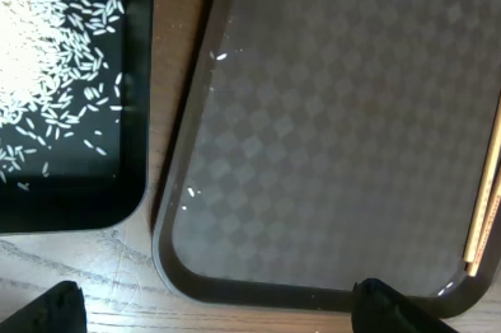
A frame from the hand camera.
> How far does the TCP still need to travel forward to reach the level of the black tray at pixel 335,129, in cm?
19.2 centimeters in the pointing direction.
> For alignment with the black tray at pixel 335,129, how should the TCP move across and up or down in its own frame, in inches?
It's 3.2 inches right and 1.4 inches down.
